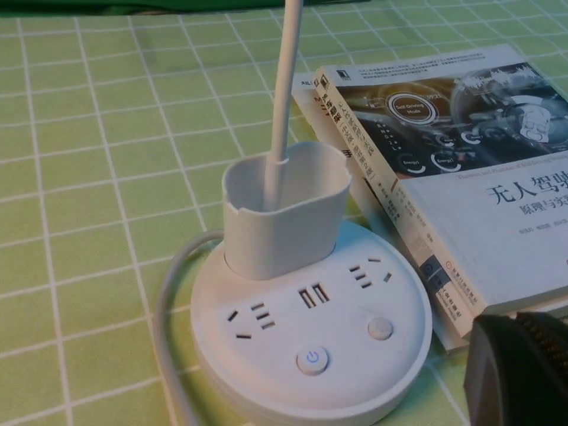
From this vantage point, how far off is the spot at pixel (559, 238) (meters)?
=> 0.321
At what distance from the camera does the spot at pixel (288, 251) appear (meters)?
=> 0.285
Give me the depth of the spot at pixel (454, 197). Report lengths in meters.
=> 0.338
